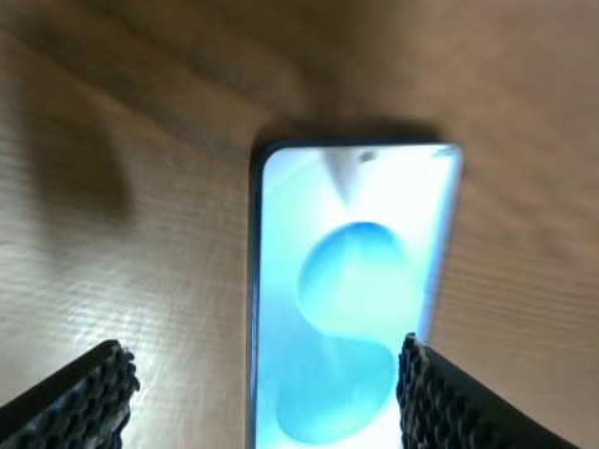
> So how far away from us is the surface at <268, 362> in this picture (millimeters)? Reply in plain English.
The camera's distance to the surface at <268, 362> comes out to 148 mm.
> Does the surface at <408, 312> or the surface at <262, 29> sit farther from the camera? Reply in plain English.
Checking the surface at <408, 312> against the surface at <262, 29>, the farther from the camera turns out to be the surface at <408, 312>.
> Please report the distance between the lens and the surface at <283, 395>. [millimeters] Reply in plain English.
The scene depth at the surface at <283, 395> is 156 mm.
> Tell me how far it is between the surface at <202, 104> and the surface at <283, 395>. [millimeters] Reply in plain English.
Between the surface at <202, 104> and the surface at <283, 395>, the distance is 111 mm.
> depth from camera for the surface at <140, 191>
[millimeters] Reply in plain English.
The camera's distance to the surface at <140, 191> comes out to 116 mm.
